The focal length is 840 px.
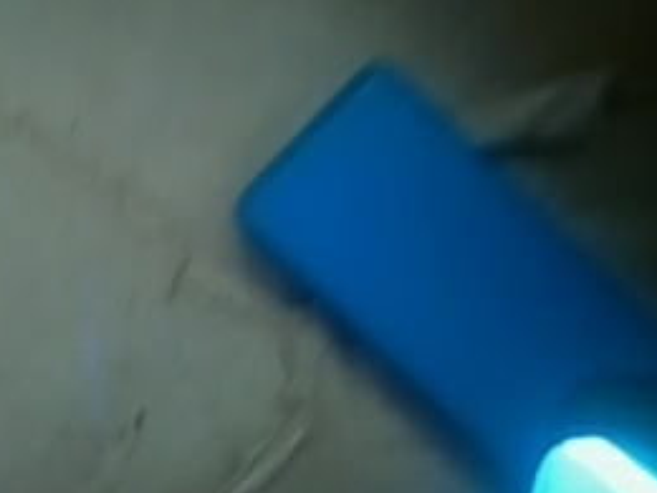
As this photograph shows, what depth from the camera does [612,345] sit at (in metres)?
0.13

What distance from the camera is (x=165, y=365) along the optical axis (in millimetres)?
143

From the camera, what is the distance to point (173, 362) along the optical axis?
0.14m

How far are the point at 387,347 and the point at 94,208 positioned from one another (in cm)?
5.4

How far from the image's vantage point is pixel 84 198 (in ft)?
0.46

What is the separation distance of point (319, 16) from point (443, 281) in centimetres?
5.0

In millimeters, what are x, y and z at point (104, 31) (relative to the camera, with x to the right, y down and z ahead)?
(-38, -37, 138)

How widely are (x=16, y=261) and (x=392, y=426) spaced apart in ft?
0.23

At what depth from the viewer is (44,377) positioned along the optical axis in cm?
13.8

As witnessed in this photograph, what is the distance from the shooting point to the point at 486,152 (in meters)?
0.13

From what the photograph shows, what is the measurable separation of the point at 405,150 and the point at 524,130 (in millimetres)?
25

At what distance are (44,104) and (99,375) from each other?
4.7cm

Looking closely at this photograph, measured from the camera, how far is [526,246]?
0.419ft

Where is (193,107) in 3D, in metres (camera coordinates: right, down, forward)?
(-0.023, -0.024, 0.141)

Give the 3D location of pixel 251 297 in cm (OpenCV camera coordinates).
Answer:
(-1.3, 0.9, 14.5)

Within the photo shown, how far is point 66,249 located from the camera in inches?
5.46

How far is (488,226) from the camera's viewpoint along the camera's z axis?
127 mm

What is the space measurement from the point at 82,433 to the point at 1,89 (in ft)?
0.20
